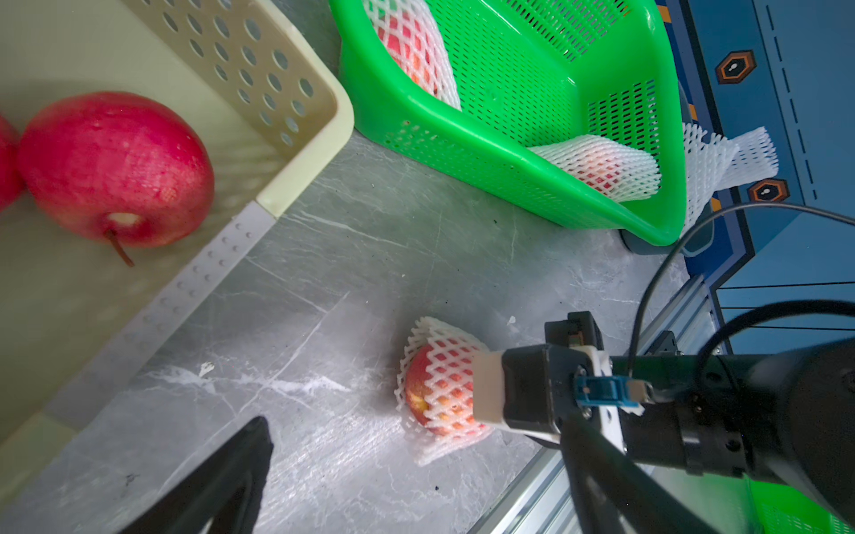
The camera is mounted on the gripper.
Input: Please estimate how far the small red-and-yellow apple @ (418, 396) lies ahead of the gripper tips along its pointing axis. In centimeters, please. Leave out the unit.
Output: 7.0
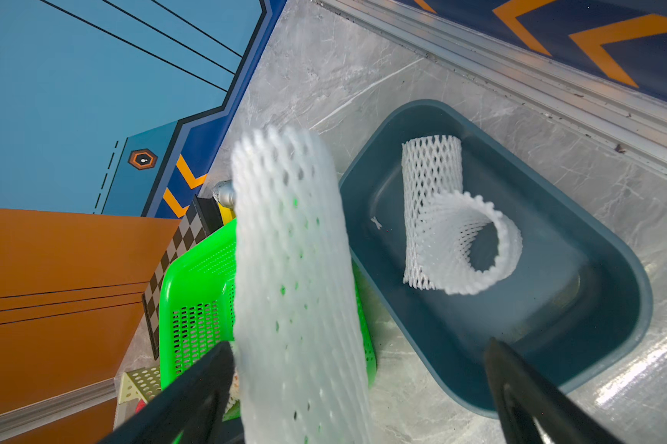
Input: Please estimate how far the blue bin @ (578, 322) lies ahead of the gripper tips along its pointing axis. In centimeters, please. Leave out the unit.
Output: 9.1
